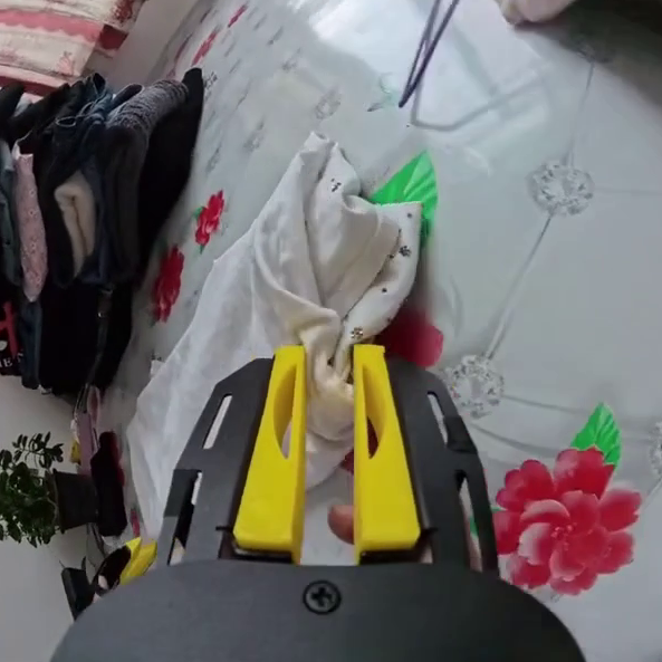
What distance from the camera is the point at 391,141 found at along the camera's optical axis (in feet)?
0.650

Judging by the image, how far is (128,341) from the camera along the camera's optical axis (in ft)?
1.923

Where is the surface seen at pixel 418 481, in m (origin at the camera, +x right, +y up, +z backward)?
(0.021, -0.035, -0.067)

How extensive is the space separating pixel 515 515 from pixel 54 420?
158.1 centimetres

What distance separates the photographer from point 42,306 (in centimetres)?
44.9

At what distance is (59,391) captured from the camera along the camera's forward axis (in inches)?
23.88

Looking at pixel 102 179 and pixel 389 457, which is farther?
pixel 102 179

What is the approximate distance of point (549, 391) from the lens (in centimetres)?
12.3

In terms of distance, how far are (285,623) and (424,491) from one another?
42mm

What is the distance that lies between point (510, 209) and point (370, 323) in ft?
0.318

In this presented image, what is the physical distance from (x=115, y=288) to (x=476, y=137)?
673 millimetres

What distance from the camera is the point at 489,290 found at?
0.485ft

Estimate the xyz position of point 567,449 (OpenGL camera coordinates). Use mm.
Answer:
(109, -51, -112)

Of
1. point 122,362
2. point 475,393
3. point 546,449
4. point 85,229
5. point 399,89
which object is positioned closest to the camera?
point 546,449

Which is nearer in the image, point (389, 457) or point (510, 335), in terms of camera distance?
point (389, 457)

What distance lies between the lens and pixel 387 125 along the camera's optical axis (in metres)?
0.202

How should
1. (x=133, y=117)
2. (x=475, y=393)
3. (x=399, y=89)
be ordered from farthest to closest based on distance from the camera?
(x=133, y=117), (x=399, y=89), (x=475, y=393)

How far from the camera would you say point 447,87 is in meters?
0.171

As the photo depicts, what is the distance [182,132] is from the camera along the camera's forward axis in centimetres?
44.4

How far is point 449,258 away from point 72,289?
0.663 m

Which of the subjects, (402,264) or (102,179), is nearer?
(402,264)

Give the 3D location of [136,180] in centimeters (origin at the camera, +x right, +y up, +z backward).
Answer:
(-29.2, 23.6, -39.2)

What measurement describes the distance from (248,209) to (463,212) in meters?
0.228
